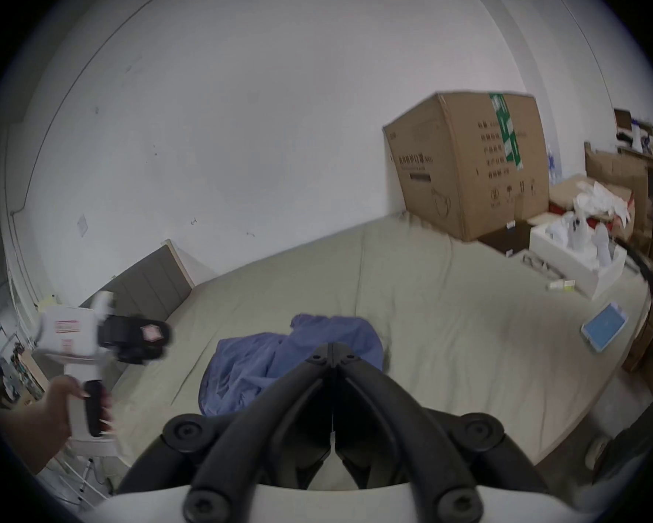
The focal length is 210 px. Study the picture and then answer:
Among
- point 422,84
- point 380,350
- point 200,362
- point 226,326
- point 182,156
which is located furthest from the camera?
point 182,156

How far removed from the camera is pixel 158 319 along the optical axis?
0.895 m

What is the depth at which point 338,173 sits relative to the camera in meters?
1.086

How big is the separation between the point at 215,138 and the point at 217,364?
3.775 feet

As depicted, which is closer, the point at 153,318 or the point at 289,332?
the point at 289,332

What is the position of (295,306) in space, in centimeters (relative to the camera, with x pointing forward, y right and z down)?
(64.1, -9.6, 14.2)

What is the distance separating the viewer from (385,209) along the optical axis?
1172mm

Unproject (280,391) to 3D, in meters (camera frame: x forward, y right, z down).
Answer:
(0.067, -0.017, 0.048)

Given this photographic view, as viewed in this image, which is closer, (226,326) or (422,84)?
(226,326)

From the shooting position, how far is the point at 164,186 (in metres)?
1.046

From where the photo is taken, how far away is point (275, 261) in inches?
44.07

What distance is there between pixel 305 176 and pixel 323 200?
0.548 ft

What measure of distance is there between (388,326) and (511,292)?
308 millimetres

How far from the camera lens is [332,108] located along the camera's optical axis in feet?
3.063

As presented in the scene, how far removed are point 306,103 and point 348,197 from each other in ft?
1.925

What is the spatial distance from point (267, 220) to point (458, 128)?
1042mm

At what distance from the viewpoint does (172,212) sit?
44.12 inches

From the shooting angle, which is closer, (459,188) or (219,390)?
(219,390)

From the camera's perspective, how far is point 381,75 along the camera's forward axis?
0.844 m

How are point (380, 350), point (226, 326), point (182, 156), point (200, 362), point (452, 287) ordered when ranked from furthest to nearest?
point (182, 156) → point (226, 326) → point (200, 362) → point (452, 287) → point (380, 350)

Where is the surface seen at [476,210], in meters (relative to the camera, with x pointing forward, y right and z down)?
(0.572, 0.503, -0.170)

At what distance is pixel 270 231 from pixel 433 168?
0.924 metres

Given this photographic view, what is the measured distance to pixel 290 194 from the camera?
112.3 cm
